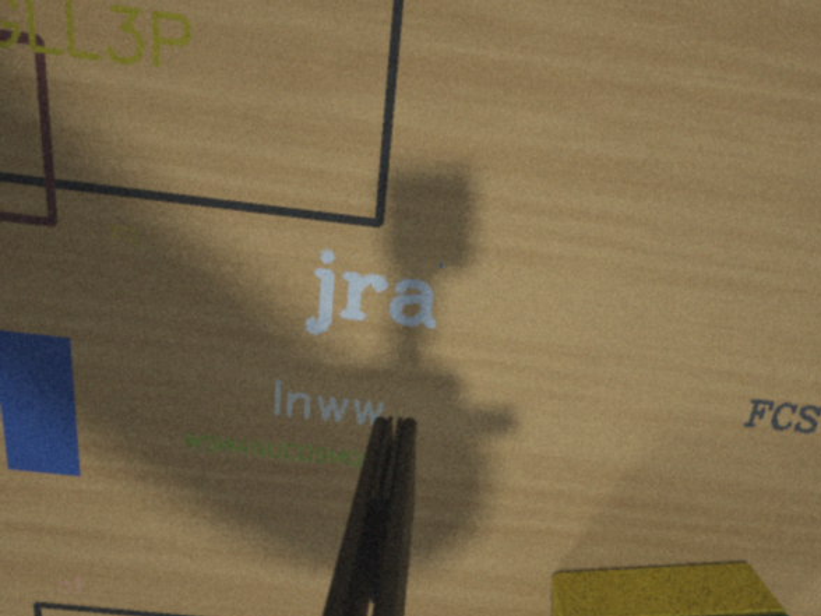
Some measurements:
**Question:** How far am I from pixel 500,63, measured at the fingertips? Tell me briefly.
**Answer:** Roughly 14.0 cm.

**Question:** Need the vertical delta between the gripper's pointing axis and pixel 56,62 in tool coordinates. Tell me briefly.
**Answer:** A correction of 10.0 cm up.

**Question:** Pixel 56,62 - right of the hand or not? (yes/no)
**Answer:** No

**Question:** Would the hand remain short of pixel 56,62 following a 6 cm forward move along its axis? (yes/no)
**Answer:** Yes

